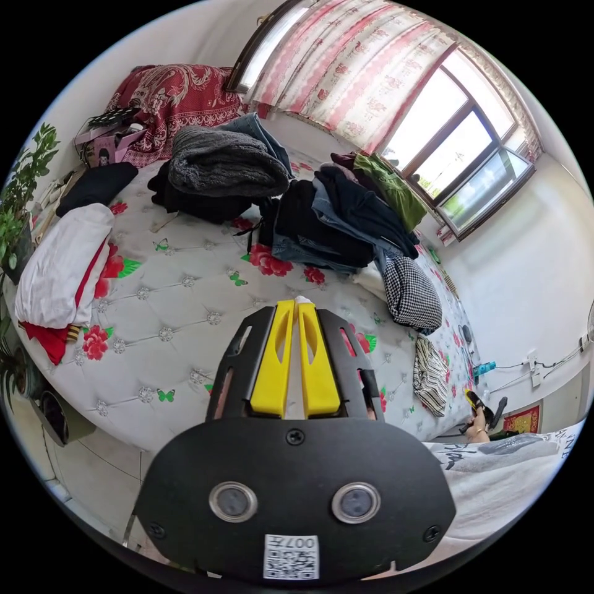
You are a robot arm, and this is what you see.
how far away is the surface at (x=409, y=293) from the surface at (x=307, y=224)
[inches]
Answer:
Around 18.3 in
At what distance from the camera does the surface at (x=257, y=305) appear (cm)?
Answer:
Around 45.7 cm
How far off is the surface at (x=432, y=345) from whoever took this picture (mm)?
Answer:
Around 725 mm
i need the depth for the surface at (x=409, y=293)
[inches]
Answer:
Around 23.3 in
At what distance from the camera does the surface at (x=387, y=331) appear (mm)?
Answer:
Around 655 mm
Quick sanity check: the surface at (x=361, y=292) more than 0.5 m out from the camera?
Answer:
Yes
